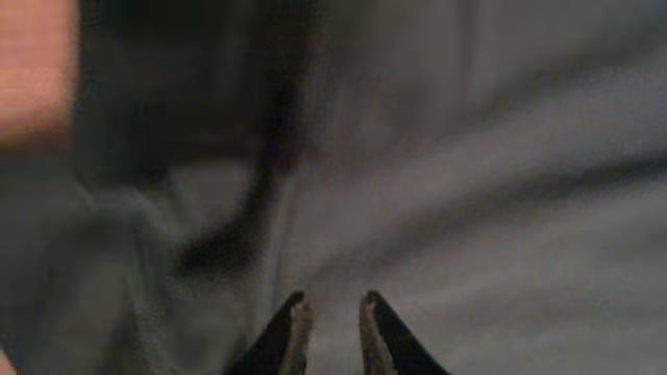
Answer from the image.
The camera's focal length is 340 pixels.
<question>How far ahead of the fingertips, along the gripper's axis, is the cloth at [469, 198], in m?</question>
<answer>Approximately 0.08 metres</answer>
<question>L/R offset to the cloth from the tips, in m?</question>
<answer>Right: 0.07 metres</answer>
